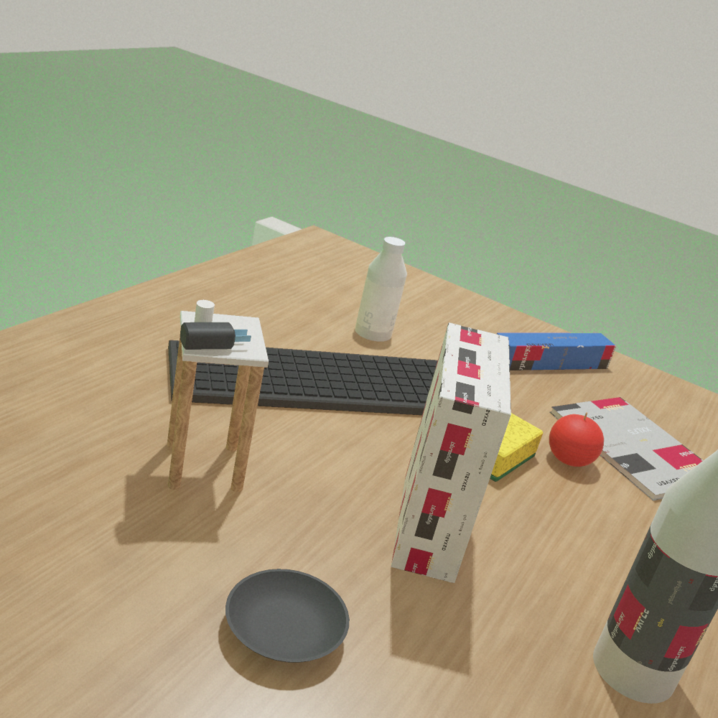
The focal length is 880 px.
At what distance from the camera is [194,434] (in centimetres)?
99.0

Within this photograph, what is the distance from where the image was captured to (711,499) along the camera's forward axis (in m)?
0.689

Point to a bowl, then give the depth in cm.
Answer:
(287, 615), 77.2 cm

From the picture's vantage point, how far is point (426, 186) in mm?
4800

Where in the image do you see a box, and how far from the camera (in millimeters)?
(454, 452), 793 millimeters

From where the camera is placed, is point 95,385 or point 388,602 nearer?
point 388,602

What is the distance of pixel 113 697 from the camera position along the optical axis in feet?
2.192

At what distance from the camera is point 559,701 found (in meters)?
0.755

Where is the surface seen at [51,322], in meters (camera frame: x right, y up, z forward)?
(-0.402, 0.048, 1.146)

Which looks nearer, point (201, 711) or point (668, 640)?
point (201, 711)

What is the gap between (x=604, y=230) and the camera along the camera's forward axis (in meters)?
4.745

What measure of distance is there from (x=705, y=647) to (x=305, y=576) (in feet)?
1.304

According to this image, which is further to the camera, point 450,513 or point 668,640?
point 450,513

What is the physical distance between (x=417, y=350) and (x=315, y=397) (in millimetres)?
253

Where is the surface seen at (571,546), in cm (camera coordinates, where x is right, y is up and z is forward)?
(23.0, -20.3, 95.1)

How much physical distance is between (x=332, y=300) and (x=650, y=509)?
58.2 cm

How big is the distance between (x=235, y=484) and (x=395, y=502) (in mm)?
175

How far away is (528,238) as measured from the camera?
4.353m

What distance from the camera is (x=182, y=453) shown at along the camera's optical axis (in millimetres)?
879
